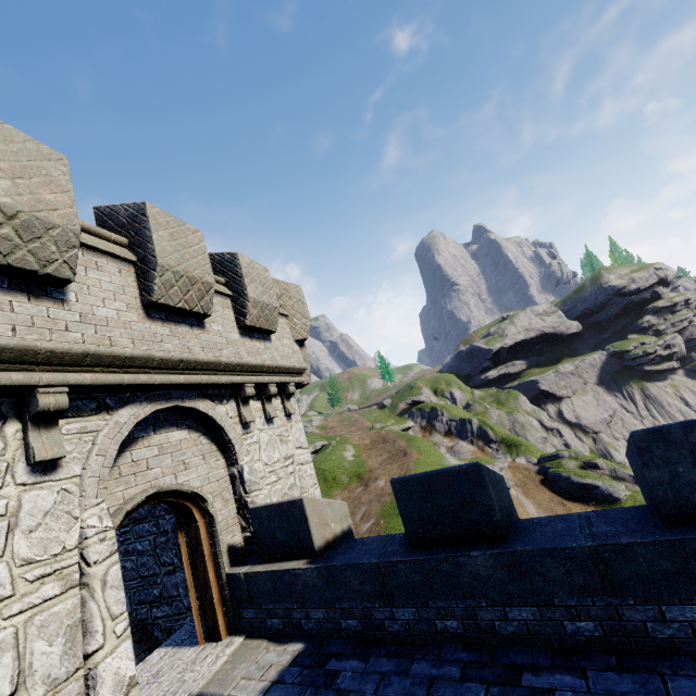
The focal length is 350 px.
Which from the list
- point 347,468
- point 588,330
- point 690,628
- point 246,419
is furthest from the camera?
point 588,330

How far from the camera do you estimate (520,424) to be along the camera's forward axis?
55.7 metres

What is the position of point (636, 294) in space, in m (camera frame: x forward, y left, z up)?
(67.31, -55.85, 10.41)

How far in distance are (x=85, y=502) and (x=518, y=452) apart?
151ft

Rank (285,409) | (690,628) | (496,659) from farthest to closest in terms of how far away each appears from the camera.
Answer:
(285,409) → (496,659) → (690,628)

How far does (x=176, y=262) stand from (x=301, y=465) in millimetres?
6146

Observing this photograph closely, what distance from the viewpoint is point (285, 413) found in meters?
9.67

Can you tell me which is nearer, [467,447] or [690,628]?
[690,628]

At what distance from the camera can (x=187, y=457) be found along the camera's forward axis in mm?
6578

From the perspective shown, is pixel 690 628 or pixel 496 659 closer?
pixel 690 628

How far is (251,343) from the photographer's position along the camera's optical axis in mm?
8438

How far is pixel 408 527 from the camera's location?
197 inches

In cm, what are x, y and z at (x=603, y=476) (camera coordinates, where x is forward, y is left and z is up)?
(3428, -2512, -1269)

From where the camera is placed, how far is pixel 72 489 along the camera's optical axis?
4375 millimetres

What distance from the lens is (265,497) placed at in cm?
775

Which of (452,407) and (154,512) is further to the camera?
(452,407)

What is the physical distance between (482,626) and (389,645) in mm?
1353

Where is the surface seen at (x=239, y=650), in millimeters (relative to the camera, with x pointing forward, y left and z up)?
(5652, 1758, -4919)

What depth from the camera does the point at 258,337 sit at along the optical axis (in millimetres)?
8805

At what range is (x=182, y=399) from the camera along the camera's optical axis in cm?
638

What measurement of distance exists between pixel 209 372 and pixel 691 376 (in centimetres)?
9020

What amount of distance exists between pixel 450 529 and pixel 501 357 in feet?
234

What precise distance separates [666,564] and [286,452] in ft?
24.4
